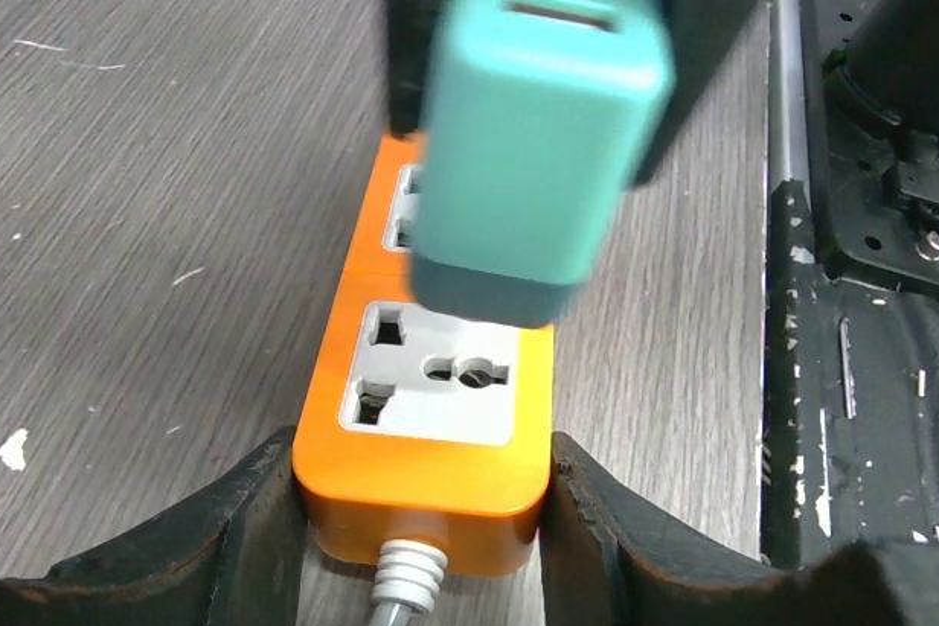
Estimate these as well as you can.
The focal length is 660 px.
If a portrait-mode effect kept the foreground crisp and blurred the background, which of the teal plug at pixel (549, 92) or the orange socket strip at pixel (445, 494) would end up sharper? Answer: the teal plug
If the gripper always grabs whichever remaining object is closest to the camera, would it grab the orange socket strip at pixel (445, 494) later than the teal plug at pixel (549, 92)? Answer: yes
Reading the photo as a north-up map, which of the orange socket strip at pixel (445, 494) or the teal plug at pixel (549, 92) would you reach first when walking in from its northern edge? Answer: the teal plug
